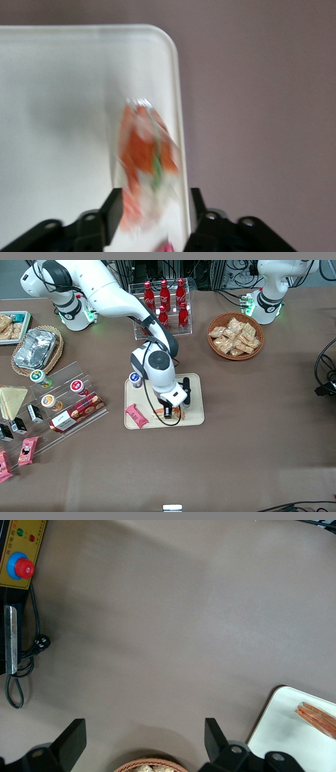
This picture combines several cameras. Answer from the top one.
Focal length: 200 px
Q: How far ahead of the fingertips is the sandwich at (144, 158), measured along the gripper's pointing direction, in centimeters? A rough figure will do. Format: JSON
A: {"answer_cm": 4}
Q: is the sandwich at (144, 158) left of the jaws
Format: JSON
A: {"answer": true}
